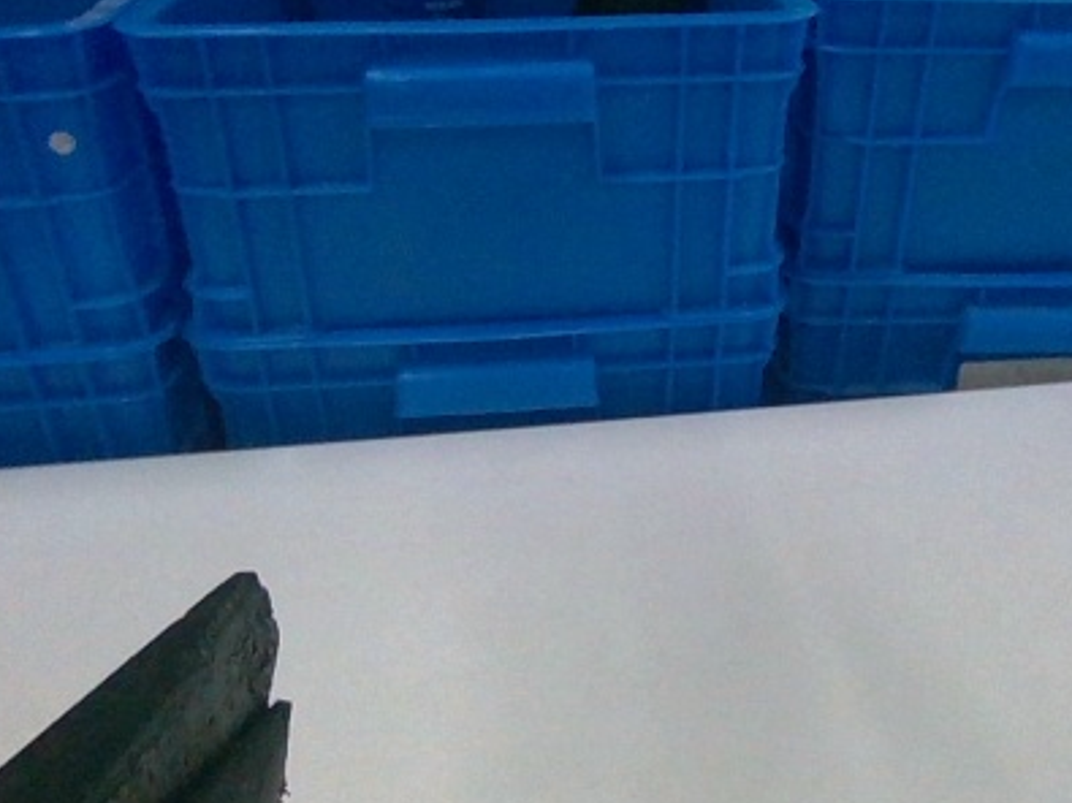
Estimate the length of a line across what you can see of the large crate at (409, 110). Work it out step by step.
Real size ≈ 29.1 cm
Edges: (165, 126), (793, 85)
Size in pixels = √((793 - 165)² + (126 - 85)²) = 629 px
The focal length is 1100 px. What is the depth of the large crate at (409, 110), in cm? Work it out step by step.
Distance from the camera = focal length · real size / size in pixels = 1100 · 29.1 / 629 = 50.9 cm
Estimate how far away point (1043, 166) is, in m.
0.598
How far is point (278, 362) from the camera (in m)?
0.563
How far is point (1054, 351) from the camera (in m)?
0.640
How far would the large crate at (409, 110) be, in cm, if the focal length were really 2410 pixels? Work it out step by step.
Distance from the camera = focal length · real size / size in pixels = 2410 · 29.1 / 629 = 111.5 cm
